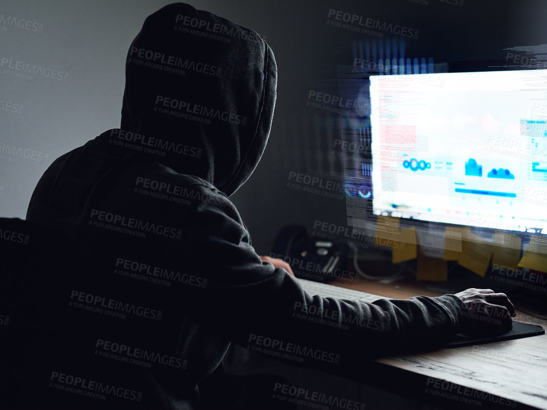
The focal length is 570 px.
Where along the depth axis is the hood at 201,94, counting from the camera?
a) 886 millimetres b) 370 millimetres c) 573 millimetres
a
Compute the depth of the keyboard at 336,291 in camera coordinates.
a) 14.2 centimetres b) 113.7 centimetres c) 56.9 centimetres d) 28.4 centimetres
b
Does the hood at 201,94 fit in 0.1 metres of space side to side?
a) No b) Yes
a
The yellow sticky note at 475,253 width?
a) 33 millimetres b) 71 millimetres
b
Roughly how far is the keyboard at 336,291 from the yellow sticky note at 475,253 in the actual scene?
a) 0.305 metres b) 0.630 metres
a
